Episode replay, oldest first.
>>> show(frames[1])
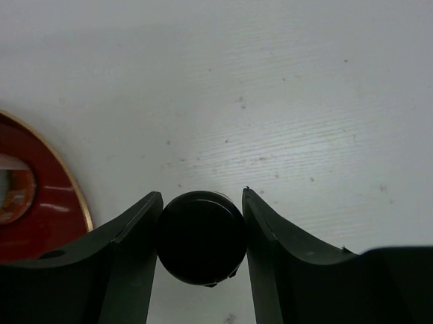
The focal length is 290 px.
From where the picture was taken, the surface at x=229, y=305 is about 247 mm away.
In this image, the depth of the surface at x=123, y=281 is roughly 85 mm.
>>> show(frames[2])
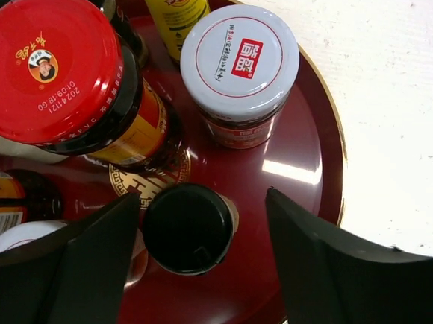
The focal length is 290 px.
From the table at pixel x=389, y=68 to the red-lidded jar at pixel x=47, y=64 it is 249 mm.
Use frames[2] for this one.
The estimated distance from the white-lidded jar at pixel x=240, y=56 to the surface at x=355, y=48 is 148 mm.
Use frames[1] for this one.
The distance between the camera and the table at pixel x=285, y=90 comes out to 274 mm.
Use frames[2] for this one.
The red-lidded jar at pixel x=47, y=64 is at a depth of 114 mm.
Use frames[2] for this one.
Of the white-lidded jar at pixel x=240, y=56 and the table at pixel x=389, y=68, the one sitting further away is the table.
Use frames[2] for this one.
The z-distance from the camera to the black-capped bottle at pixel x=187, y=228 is 129 mm.
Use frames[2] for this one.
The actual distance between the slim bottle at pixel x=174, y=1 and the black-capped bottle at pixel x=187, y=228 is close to 131 mm.
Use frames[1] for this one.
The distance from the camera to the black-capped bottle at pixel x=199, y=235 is 126 mm.
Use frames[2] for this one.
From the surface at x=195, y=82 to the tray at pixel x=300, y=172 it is 122 mm.
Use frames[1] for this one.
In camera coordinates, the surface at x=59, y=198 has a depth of 260 mm.
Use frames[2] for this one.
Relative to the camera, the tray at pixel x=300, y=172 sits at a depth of 231 mm.
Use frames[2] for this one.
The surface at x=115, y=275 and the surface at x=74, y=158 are 172 mm apart.
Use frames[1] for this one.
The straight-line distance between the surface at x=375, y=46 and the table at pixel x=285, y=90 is 97 mm.
